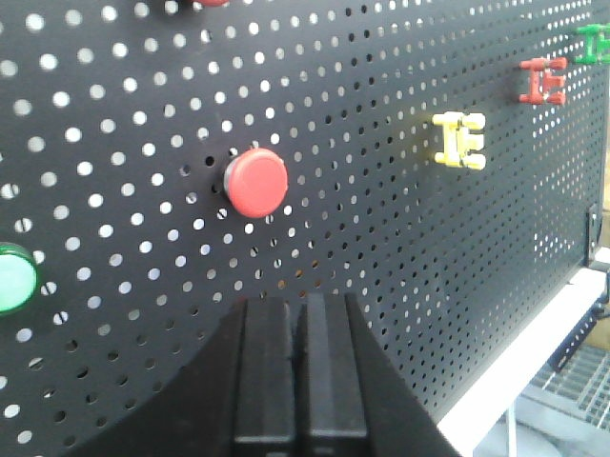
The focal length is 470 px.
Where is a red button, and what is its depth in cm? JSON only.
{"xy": [257, 175], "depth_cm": 25.1}
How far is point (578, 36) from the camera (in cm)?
57.4
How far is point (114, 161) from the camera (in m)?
0.234
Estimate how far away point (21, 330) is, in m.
0.218
